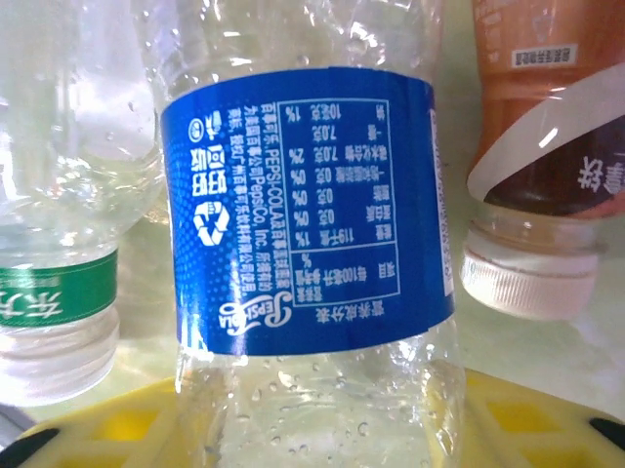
Question: Does moving the blue-labelled bottle seen at x=317, y=361 leftward, as the camera sees it, eat into the gap between it and the white cap seen at x=521, y=283?
Answer: no

Question: In a horizontally flipped copy of this photo, is the white cap seen at x=521, y=283 to the left or right of the blue-labelled bottle seen at x=317, y=361?
Answer: left

Question: A rangefinder aimed at the white cap seen at x=521, y=283 accidentally measured the blue-labelled bottle seen at x=317, y=361 instead. Is the resulting reading for the white cap seen at x=521, y=283 too low or too high?
Answer: too low

Question: If they were matching objects, which would take up fewer pixels in this wrist-camera shot, the blue-labelled bottle seen at x=317, y=361 or the white cap seen at x=521, y=283?
Answer: the white cap

